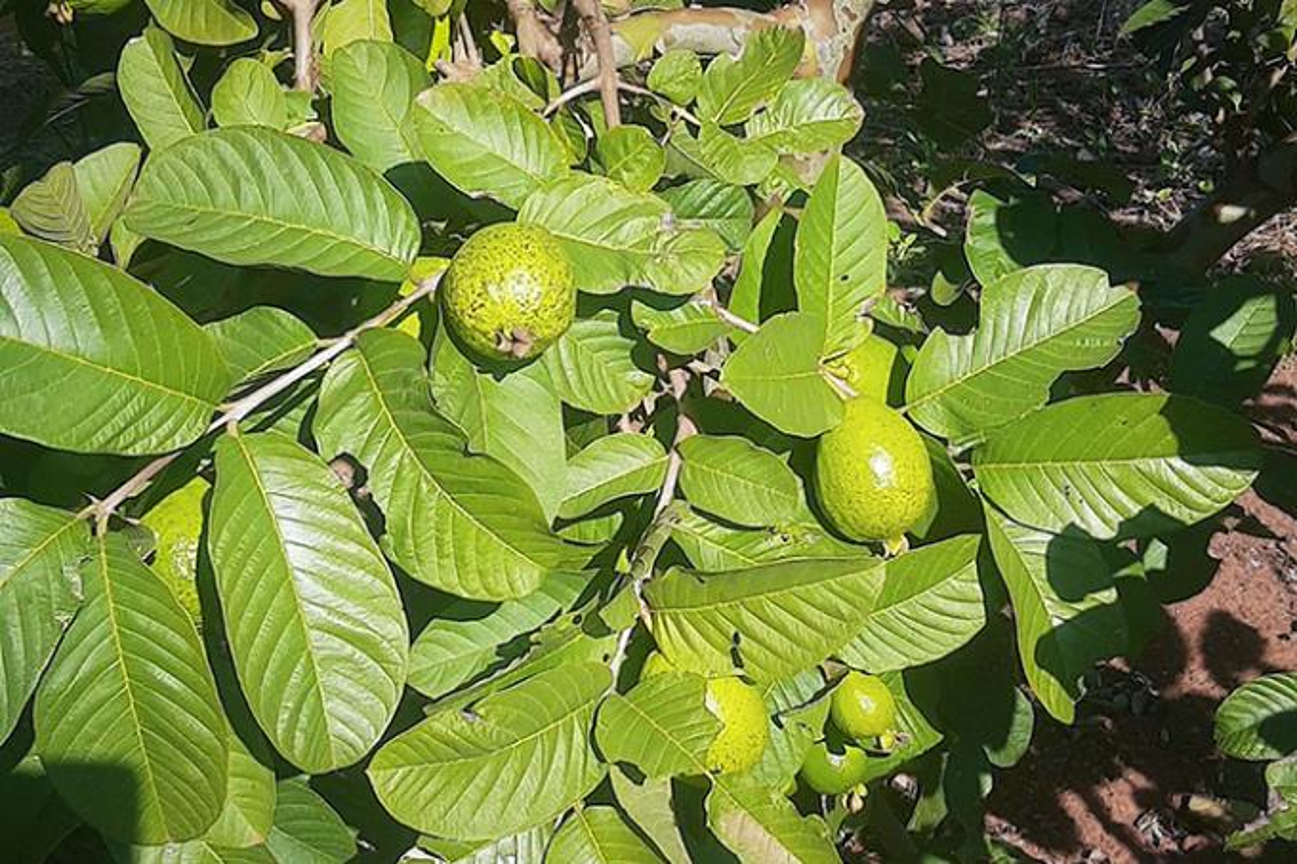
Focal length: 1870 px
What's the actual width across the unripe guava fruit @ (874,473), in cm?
5 centimetres wide.
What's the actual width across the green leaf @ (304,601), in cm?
6 centimetres wide.
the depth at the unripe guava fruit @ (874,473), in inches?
Close to 29 inches.
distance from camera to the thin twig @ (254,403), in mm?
703 millimetres, roughly.
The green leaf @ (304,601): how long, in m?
around 0.12 metres
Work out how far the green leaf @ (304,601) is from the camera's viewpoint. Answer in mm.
The green leaf @ (304,601) sits about 674 millimetres away.
